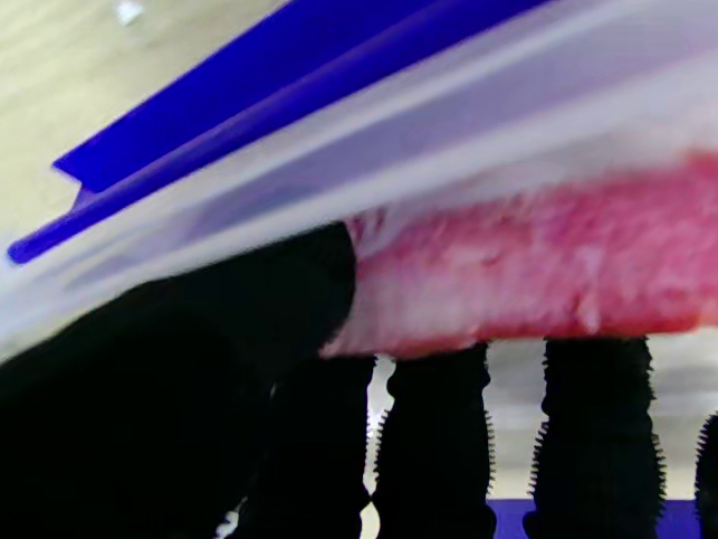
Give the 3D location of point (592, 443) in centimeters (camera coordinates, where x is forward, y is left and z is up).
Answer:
(10.9, -4.3, -3.2)

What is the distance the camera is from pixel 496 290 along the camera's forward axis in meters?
0.102

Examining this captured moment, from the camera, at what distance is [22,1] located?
154mm

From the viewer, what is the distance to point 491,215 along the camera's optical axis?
105 mm

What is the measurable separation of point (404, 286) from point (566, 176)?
0.032 m

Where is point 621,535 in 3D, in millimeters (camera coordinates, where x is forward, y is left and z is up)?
(101, -45, -46)

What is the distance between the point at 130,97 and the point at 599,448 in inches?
5.45

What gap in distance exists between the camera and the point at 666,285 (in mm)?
91

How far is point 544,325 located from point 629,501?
36mm

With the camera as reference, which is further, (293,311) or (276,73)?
(276,73)

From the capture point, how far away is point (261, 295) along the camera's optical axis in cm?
7.4

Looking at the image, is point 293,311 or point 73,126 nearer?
point 293,311

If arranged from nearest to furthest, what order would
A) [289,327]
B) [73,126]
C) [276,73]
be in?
[289,327] → [276,73] → [73,126]

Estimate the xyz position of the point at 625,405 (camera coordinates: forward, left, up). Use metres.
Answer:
(0.111, -0.050, -0.025)

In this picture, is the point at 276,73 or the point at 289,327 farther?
the point at 276,73

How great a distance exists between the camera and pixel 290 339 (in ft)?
0.245

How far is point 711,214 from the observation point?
9.0 cm

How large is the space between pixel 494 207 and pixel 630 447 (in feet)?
0.165

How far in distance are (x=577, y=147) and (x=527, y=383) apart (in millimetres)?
89

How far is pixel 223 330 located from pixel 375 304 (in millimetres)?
45

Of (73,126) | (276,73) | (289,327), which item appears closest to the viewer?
(289,327)

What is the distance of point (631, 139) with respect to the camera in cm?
9.4

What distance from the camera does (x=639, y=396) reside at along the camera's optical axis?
0.112 m
